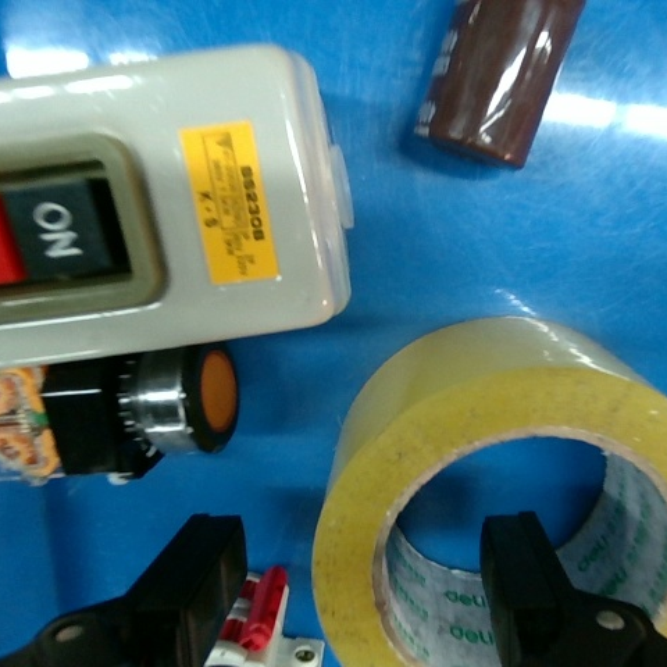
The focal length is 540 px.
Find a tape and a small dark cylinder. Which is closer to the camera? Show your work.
Tape: at (532, 474), depth ≈ 18.2 cm
Small dark cylinder: at (498, 77), depth ≈ 12.3 cm
Comparison: 12.3 < 18.2
Closer to the camera: small dark cylinder
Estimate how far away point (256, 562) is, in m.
0.189
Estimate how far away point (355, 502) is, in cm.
12.7
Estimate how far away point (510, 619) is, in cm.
11.1
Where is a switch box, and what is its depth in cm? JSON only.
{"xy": [131, 209], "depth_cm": 10.2}
